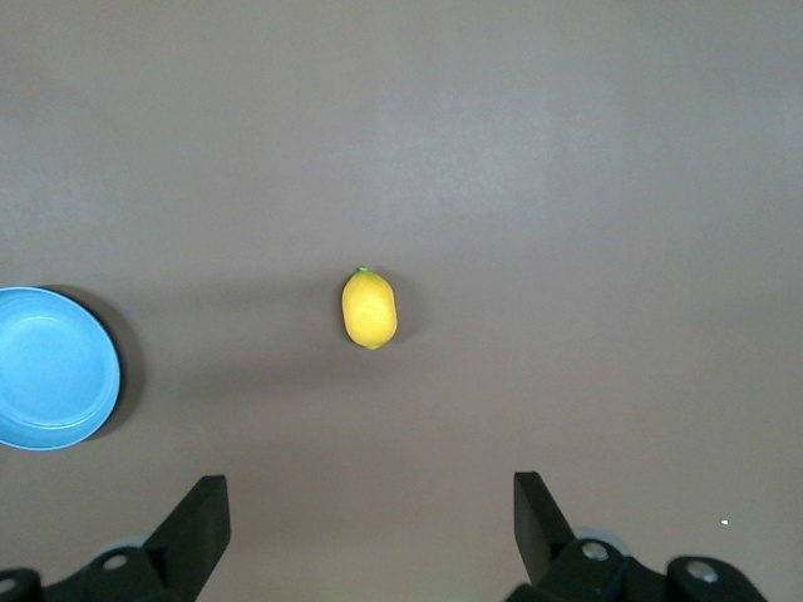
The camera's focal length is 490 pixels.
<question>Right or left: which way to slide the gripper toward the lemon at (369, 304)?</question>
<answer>Left.</answer>
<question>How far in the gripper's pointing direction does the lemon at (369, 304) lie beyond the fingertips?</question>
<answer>35.9 centimeters.</answer>
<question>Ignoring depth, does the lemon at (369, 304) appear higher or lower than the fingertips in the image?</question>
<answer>Higher.</answer>
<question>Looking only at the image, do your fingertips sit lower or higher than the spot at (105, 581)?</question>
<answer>Higher.</answer>
